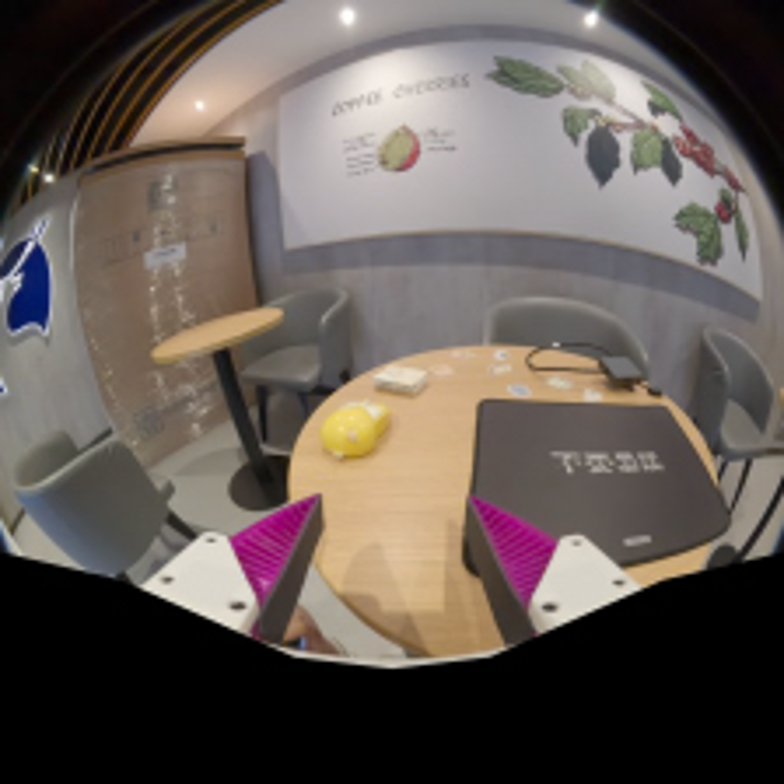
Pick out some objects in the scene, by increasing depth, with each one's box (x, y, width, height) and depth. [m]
1. small round wooden table: [290, 346, 424, 312], 0.205 m
2. black laptop: [472, 399, 260, 168], 0.215 m
3. yellow lemon toy: [322, 402, 66, 56], 0.301 m
4. black power adapter: [598, 357, 46, 31], 0.361 m
5. gray chair: [483, 298, 165, 80], 1.054 m
6. small round wooden table: [150, 308, 137, 203], 1.383 m
7. gray chair: [242, 290, 108, 151], 1.682 m

